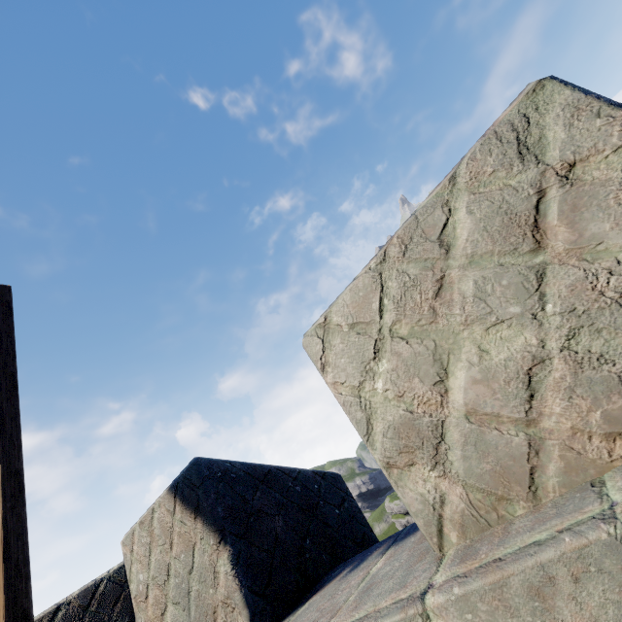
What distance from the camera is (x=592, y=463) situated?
33.4 inches

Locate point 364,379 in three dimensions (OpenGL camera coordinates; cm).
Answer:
(22, -28, -129)

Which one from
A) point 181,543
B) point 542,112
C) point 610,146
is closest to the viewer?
point 610,146

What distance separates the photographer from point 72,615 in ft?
9.96

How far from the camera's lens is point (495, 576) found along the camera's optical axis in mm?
740

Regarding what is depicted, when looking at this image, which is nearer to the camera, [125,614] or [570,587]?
[570,587]

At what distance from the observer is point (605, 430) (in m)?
0.84

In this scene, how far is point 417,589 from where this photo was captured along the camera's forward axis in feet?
3.05

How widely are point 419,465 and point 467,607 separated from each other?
1.32 ft

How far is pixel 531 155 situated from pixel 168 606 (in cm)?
311

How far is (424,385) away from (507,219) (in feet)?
2.07

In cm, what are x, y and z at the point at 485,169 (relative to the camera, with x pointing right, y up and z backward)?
(60, 49, -107)

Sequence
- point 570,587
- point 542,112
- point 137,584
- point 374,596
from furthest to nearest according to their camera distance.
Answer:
point 137,584 → point 374,596 → point 542,112 → point 570,587

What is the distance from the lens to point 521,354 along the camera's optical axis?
38.1 inches

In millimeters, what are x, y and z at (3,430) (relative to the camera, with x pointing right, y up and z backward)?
(-3157, -1222, -3191)

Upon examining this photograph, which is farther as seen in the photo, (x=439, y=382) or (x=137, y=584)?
(x=137, y=584)

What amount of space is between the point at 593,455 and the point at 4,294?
596cm

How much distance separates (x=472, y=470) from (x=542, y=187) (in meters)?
0.93

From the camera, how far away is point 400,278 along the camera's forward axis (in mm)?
1229

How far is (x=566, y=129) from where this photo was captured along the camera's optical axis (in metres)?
0.94

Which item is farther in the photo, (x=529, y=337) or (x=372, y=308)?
(x=372, y=308)

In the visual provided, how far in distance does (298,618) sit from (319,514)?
32.1 inches

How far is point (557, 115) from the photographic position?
0.96m
